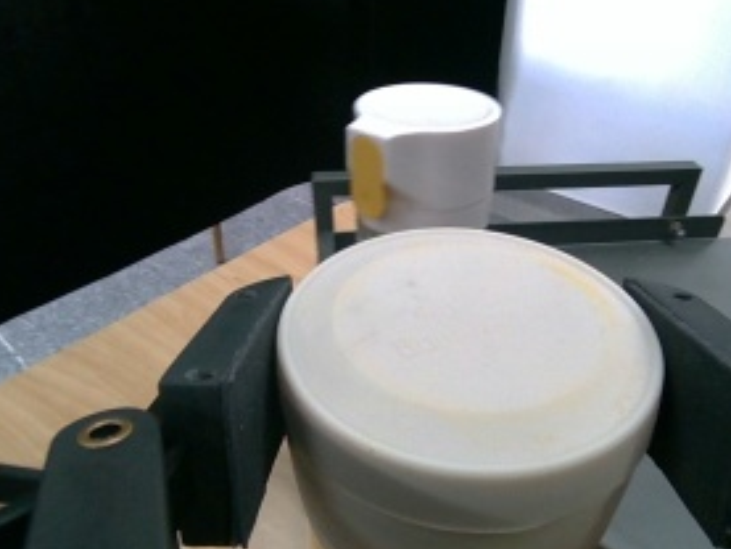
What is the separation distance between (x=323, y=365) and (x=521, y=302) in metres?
0.032

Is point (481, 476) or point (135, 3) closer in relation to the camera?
point (481, 476)

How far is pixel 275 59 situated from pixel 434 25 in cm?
40.9

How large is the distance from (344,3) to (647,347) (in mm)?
1473

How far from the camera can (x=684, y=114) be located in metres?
1.619

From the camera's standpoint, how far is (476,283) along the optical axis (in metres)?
0.091

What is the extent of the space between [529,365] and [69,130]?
1.206 meters

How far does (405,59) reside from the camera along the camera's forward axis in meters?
1.491

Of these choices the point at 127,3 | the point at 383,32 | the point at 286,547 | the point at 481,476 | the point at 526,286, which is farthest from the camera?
the point at 383,32

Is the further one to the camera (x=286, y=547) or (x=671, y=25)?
(x=671, y=25)

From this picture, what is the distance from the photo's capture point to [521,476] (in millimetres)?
64

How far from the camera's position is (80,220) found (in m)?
1.189

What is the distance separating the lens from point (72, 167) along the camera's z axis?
44.69 inches

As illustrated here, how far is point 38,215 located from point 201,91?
408 millimetres

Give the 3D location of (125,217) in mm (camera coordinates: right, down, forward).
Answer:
(-507, -120, 1256)

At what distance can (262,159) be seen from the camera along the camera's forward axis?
4.699ft

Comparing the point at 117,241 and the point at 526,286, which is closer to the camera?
the point at 526,286

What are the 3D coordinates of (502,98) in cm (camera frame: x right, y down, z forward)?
(47.4, -60.1, 195.1)

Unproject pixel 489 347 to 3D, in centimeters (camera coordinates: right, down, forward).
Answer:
(1.8, 1.0, 8.0)

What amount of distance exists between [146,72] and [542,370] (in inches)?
48.80

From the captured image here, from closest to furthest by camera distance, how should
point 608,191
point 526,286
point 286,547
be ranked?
point 526,286 < point 286,547 < point 608,191

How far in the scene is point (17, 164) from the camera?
1.066 meters

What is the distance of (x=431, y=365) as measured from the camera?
77 millimetres
